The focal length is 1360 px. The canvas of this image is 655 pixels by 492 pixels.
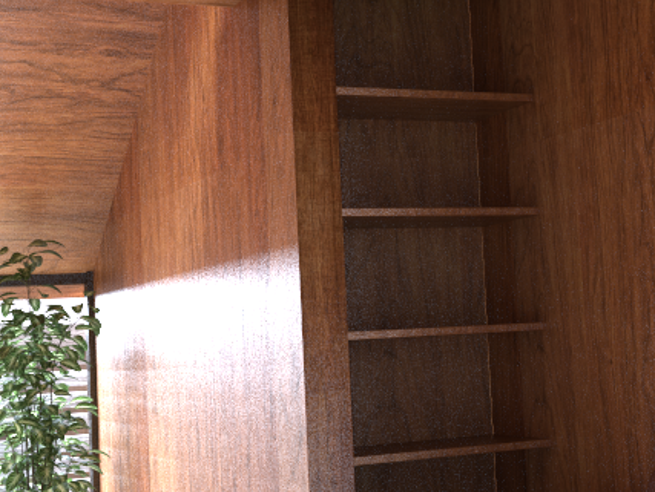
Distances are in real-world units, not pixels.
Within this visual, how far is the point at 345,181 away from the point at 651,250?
1.21 meters

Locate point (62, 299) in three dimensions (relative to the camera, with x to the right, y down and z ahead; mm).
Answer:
(-1294, 263, 6878)

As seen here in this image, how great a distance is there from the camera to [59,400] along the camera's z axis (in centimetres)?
641

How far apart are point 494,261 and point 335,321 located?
0.83 meters

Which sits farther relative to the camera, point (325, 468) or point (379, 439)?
point (379, 439)

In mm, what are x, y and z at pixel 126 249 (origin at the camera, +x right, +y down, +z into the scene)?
(-891, 13, 6226)

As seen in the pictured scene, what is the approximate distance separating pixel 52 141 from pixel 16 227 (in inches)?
24.7

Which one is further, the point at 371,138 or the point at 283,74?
the point at 371,138

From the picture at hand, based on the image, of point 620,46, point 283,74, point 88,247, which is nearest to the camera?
point 620,46

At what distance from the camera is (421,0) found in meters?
4.81

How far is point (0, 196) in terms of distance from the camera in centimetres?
628

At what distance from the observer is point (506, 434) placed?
15.3 feet

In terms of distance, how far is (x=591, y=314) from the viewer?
4.14m

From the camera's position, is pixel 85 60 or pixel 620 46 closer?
pixel 620 46

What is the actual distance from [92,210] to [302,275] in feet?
8.56

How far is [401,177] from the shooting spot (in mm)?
4725

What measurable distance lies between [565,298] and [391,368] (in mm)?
694

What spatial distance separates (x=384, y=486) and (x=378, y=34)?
1.56m

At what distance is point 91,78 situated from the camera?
227 inches

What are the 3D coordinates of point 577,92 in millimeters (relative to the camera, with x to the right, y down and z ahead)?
(781, -480, 4194)

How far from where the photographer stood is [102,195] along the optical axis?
643 cm

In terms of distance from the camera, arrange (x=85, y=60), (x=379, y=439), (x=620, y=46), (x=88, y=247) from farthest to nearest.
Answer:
1. (x=88, y=247)
2. (x=85, y=60)
3. (x=379, y=439)
4. (x=620, y=46)

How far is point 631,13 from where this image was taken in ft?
12.8
